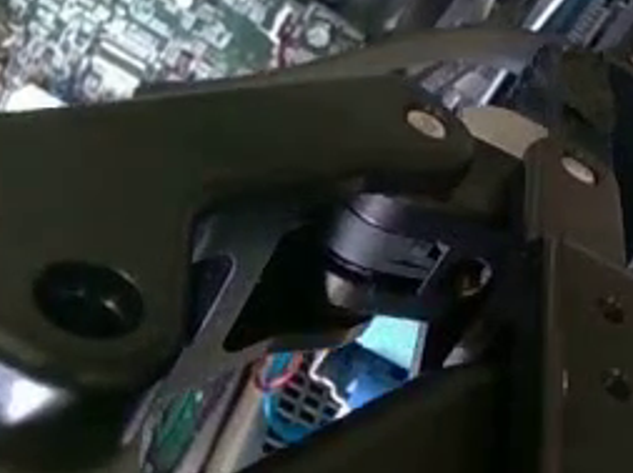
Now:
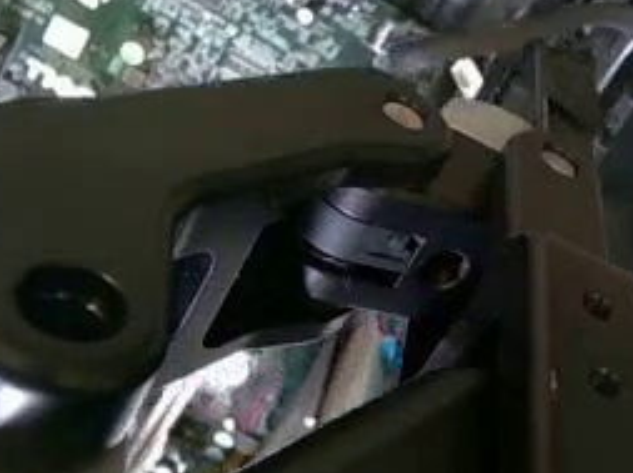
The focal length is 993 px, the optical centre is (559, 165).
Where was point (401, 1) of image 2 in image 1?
out of view
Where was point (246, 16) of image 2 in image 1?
out of view
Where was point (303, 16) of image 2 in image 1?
out of view
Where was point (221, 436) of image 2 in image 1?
out of view
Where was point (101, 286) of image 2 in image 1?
on the gripper
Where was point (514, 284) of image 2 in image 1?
on the gripper
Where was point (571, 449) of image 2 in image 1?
on the gripper
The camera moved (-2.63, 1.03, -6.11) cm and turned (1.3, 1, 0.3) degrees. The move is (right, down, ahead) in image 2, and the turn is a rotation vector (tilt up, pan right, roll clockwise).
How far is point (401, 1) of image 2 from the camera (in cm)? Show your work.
Same point in image 1: out of view, so can't triangulate
Estimated depth ≈ 36.7 cm
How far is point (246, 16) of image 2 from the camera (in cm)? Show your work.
Same point in image 1: out of view, so can't triangulate
Estimated depth ≈ 36.0 cm
